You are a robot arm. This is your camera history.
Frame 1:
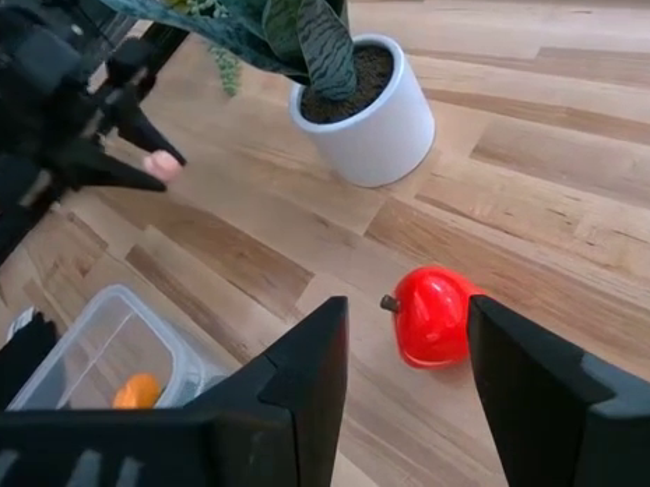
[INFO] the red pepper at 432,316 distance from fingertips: 141 millimeters
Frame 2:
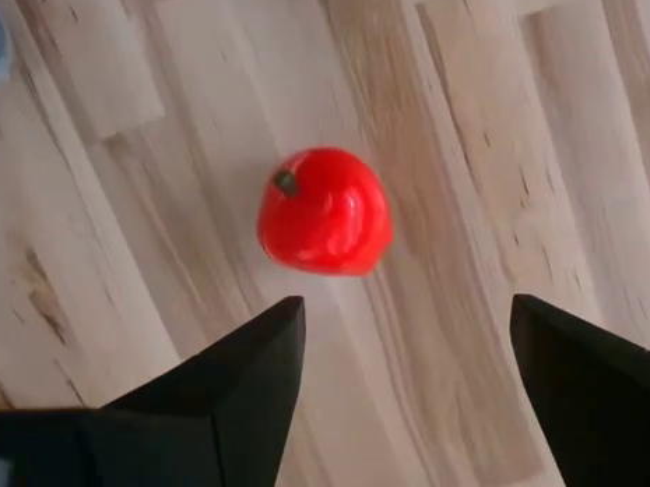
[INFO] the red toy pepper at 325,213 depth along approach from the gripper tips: 76 millimeters
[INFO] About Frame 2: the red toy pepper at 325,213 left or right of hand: left
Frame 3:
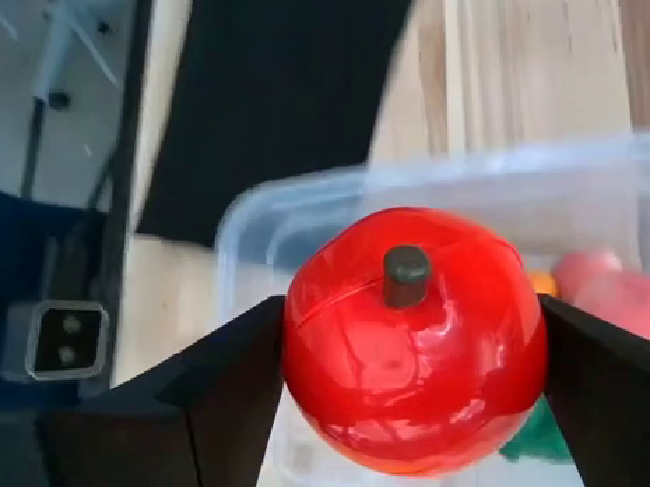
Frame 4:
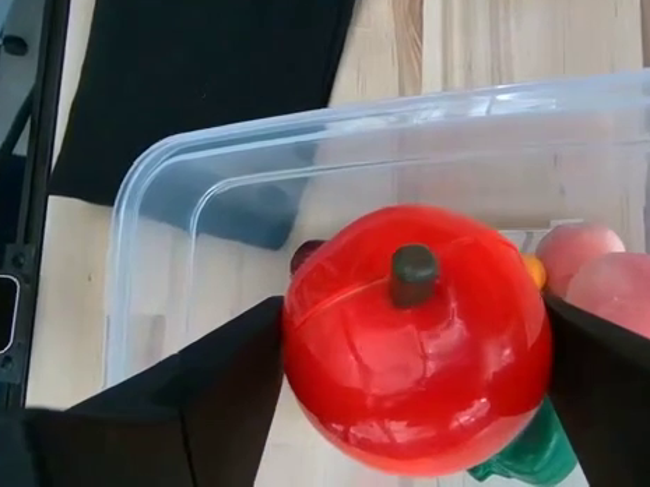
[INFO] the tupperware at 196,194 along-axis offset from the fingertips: 54 millimeters
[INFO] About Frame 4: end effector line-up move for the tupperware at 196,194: left 70 millimeters, then up 15 millimeters
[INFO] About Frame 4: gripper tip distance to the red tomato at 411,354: 31 millimeters
